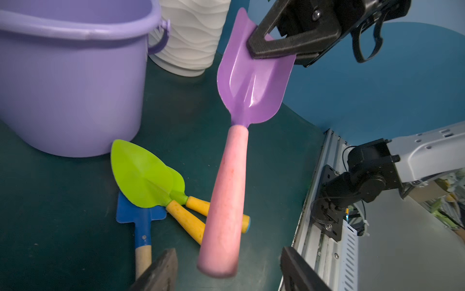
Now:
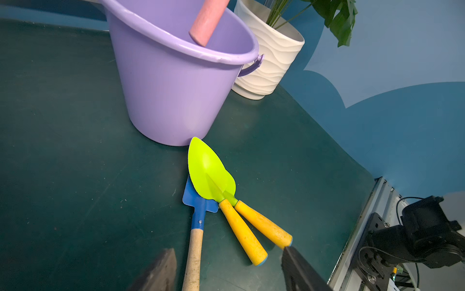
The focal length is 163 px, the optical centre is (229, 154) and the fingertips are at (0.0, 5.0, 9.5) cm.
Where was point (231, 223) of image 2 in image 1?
[183, 225]
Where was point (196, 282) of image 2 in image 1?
out of view
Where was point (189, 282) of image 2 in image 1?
out of view
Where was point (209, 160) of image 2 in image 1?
[144, 162]
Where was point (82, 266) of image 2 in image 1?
out of view
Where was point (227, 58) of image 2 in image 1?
[102, 32]
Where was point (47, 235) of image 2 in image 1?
out of view
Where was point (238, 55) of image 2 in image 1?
[122, 25]
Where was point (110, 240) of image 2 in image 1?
out of view
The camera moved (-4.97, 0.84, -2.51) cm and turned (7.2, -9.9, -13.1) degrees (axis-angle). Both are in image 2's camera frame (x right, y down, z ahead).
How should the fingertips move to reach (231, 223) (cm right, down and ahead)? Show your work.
Same point in image 1: (183, 225)
Lens distortion: small
Without the rotation = (183, 225) rotated by (-7.2, 9.9, 13.1) degrees = (193, 237)
Shift in x = 193 - 231 = -38 px
Pixels from centre = 193 - 229 = -36 px
Depth = (focal length * move right - pixels from centre * move ahead) / shift = (163 * (-4.97) - (-36) * (-2.51)) / (-38) = (-810.11 - 90.36) / (-38) = -900.47 / (-38) = 23.7 cm
Right of the camera ~ 0.3 cm
Down from the camera ~ 9.3 cm
Offset = (right, down, depth) - fingertips = (0.3, 9.3, 23.7) - (0.0, 5.0, 9.5) = (0.3, 4.3, 14.2) cm
Would the fingertips close on that exact spot? no
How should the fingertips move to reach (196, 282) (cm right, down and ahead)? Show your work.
Same point in image 1: out of view, so can't triangulate
Depth by eye ~ 19.3 cm
Right of the camera ~ -3.9 cm
Down from the camera ~ 14.2 cm
Offset = (right, down, depth) - fingertips = (-3.9, 14.2, 19.3) - (0.0, 5.0, 9.5) = (-3.9, 9.2, 9.8) cm
Would the fingertips close on that exact spot? no
